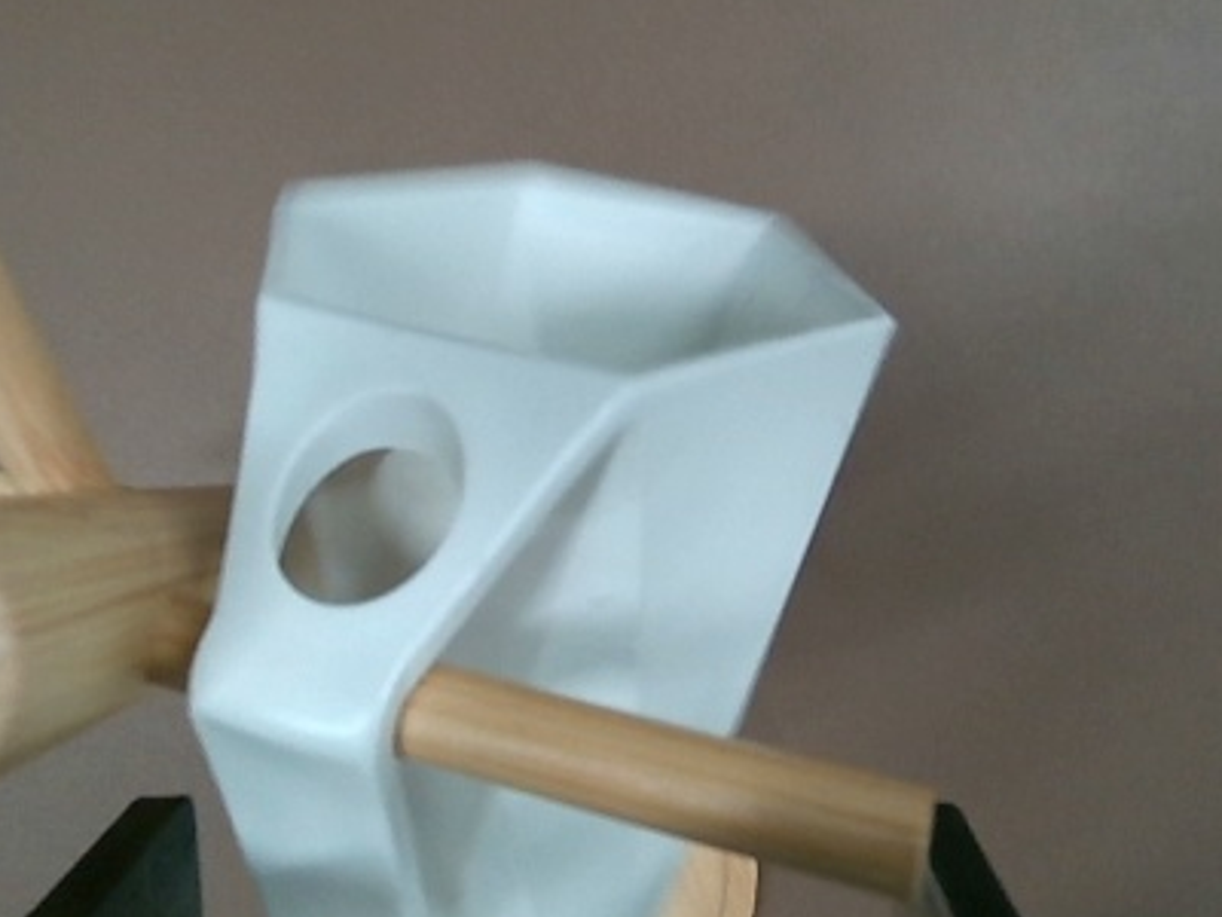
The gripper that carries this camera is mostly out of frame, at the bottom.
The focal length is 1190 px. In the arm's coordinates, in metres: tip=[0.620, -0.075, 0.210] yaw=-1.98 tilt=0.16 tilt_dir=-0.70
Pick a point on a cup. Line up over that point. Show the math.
Cup: pixel (554, 597)
Going straight down, the gripper lands at: (546, 873)
Error right in the image ≈ 0.002 m
Error up in the image ≈ 0.041 m
Image right, in the arm's axes = (cos(yaw), sin(yaw)) = (cos(-1.98), sin(-1.98)) = (-0.398, -0.917)
Image up, in the arm's axes = (-sin(yaw), cos(yaw)) = (0.917, -0.398)
Move = error right × image right + error up × image up = 0.002 × (-0.398, -0.917) + 0.041 × (0.917, -0.398) = (0.037, -0.018) m
New position = tip + move = (0.620, -0.075) + (0.037, -0.018) = (0.657, -0.093) m
Length of the move = √(0.037² + (-0.018)²) = 0.041 m
Lined up already (within 0.02 m)? 0.041 ≥ 0.02, so no
